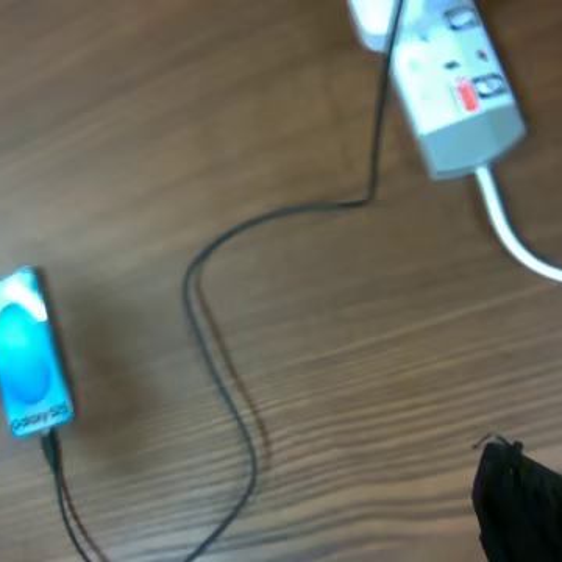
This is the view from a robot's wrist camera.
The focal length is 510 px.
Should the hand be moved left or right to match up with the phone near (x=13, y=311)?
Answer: left
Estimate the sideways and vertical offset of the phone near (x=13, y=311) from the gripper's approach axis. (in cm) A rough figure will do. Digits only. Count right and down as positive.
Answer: -20, 15
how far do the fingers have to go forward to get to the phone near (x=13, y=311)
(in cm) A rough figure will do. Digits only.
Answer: 34
